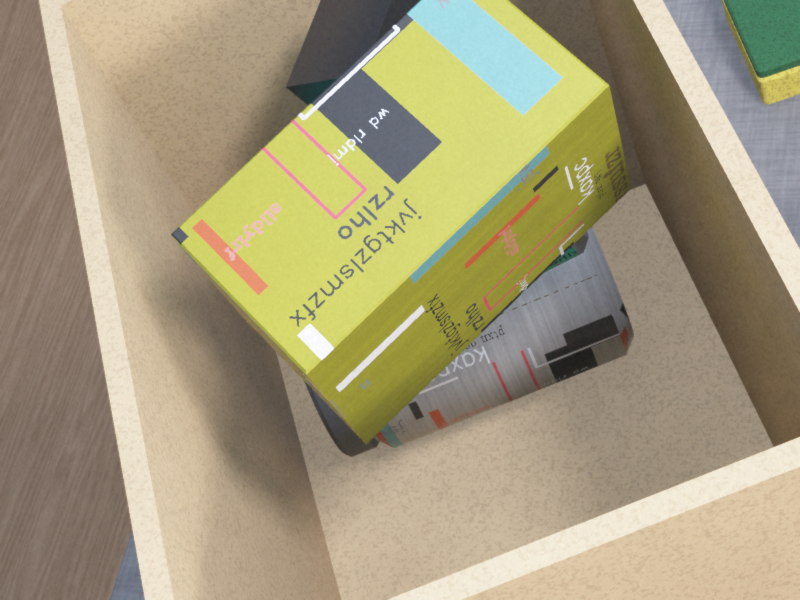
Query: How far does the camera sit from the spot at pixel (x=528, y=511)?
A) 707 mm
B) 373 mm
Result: A)
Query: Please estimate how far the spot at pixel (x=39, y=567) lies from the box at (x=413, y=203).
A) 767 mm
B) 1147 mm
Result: B)
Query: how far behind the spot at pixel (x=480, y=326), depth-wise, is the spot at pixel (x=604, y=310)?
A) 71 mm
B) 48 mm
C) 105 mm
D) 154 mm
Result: C)
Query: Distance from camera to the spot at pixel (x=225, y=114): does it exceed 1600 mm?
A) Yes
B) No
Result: B)
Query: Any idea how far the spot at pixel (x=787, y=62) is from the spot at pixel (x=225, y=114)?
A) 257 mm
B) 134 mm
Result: A)
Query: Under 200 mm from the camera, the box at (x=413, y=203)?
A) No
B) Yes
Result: A)
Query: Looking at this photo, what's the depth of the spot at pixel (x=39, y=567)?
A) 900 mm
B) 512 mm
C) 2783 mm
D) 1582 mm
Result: D)
